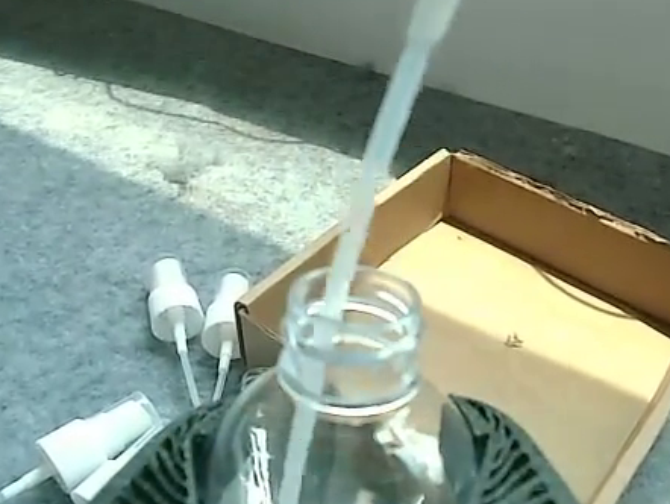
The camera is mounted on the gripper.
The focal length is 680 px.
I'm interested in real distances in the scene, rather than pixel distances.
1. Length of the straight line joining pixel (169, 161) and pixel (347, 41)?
17.0 centimeters.
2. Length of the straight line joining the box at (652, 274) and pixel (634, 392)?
5.8 centimeters.
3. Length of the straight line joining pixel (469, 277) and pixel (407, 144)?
12.4 centimeters.
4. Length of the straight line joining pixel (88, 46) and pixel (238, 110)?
14.7 centimeters.
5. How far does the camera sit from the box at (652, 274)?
31.1 centimeters.
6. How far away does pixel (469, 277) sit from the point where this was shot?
34.2 centimeters.
